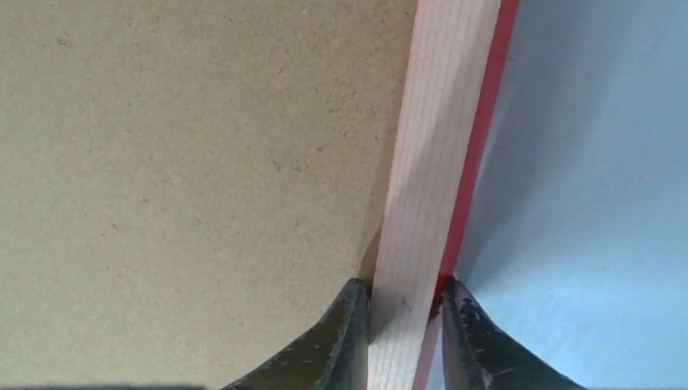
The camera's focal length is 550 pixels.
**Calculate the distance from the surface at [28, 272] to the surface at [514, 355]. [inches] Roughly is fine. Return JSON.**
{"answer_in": 8}

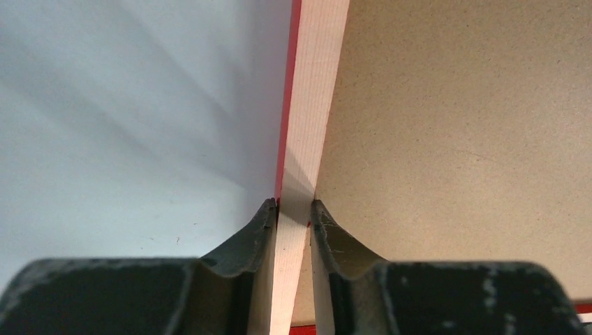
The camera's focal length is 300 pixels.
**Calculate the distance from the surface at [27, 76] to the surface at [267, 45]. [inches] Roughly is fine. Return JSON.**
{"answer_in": 4}

